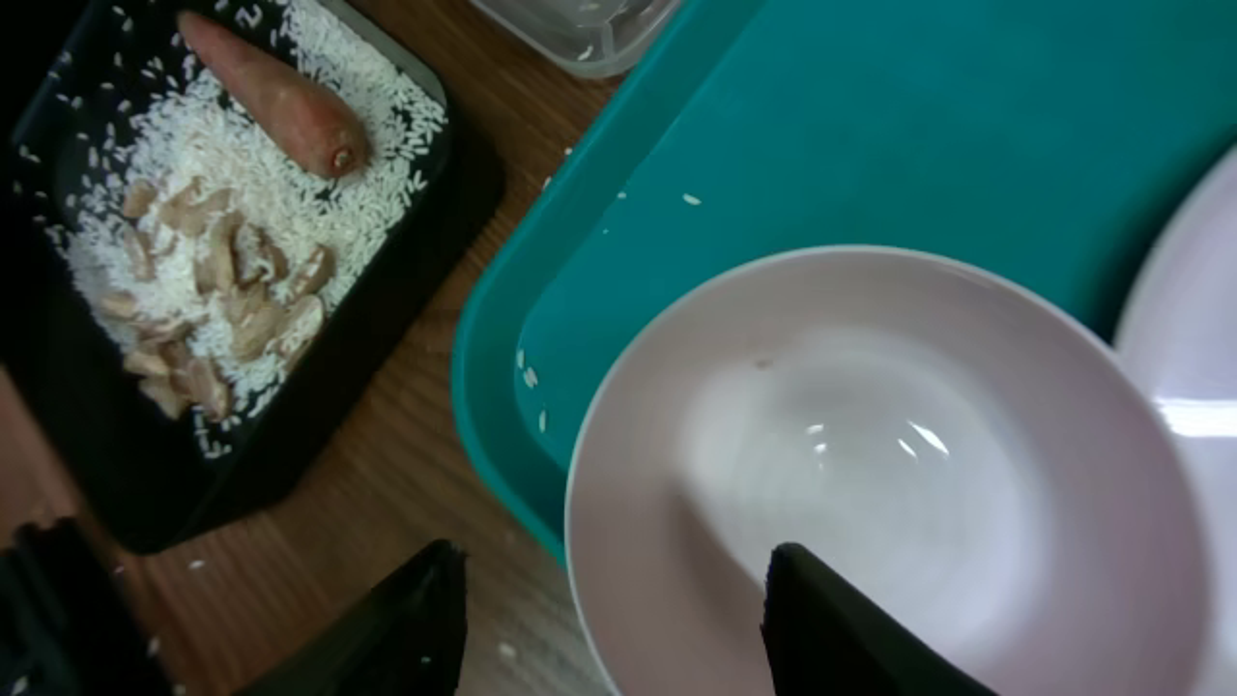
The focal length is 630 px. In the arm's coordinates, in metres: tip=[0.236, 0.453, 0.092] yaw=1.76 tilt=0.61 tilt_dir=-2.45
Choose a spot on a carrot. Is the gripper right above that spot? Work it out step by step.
Carrot: pixel (302, 115)
Where the gripper would land: (710, 497)
Gap right in the picture ≈ -0.134 m
Gap up in the picture ≈ 0.121 m
Picture right, in the arm's axes = (cos(yaw), sin(yaw)) = (cos(1.76), sin(1.76)) = (-0.188, 0.982)
Picture up, in the arm's axes = (-sin(yaw), cos(yaw)) = (-0.982, -0.188)
Move = gap right × picture right + gap up × picture up = -0.134 × (-0.188, 0.982) + 0.121 × (-0.982, -0.188) = (-0.094, -0.154) m
Target = tip + move = (0.236, 0.453) + (-0.094, -0.154) = (0.142, 0.299) m
Distance to move = √((-0.094)² + (-0.154)²) = 0.180 m
Lined up (within 0.02 m)? 0.180 ≥ 0.02, so no
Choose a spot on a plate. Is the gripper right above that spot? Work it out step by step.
Plate: pixel (1179, 321)
Where the gripper would land: (710, 497)
Gap right in the picture ≈ 0.106 m
Gap up in the picture ≈ 0.045 m
Picture right, in the arm's axes = (cos(yaw), sin(yaw)) = (cos(1.76), sin(1.76)) = (-0.188, 0.982)
Picture up, in the arm's axes = (-sin(yaw), cos(yaw)) = (-0.982, -0.188)
Move = gap right × picture right + gap up × picture up = 0.106 × (-0.188, 0.982) + 0.045 × (-0.982, -0.188) = (-0.064, 0.096) m
Target = tip + move = (0.236, 0.453) + (-0.064, 0.096) = (0.172, 0.549) m
Distance to move = √((-0.064)² + 0.096²) = 0.115 m
Lined up (within 0.02 m)? 0.115 ≥ 0.02, so no
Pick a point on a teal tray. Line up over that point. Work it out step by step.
Teal tray: pixel (994, 134)
Where the gripper would land: (710, 497)
Gap right in the picture ≈ 0.075 m
Gap up in the picture ≈ 0.098 m
Picture right, in the arm's axes = (cos(yaw), sin(yaw)) = (cos(1.76), sin(1.76)) = (-0.188, 0.982)
Picture up, in the arm's axes = (-sin(yaw), cos(yaw)) = (-0.982, -0.188)
Move = gap right × picture right + gap up × picture up = 0.075 × (-0.188, 0.982) + 0.098 × (-0.982, -0.188) = (-0.110, 0.055) m
Target = tip + move = (0.236, 0.453) + (-0.110, 0.055) = (0.126, 0.508) m
Distance to move = √((-0.110)² + 0.055²) = 0.123 m
Already lined up (within 0.02 m)? 0.123 ≥ 0.02, so no
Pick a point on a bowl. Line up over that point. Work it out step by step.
Bowl: pixel (861, 406)
Where the gripper would land: (710, 497)
Gap right in the picture ≈ 0.041 m
Gap up in the picture ≈ 0.026 m
Picture right, in the arm's axes = (cos(yaw), sin(yaw)) = (cos(1.76), sin(1.76)) = (-0.188, 0.982)
Picture up, in the arm's axes = (-sin(yaw), cos(yaw)) = (-0.982, -0.188)
Move = gap right × picture right + gap up × picture up = 0.041 × (-0.188, 0.982) + 0.026 × (-0.982, -0.188) = (-0.033, 0.035) m
Target = tip + move = (0.236, 0.453) + (-0.033, 0.035) = (0.203, 0.488) m
Distance to move = √((-0.033)² + 0.035²) = 0.048 m
Already lined up (within 0.02 m)? 0.048 ≥ 0.02, so no
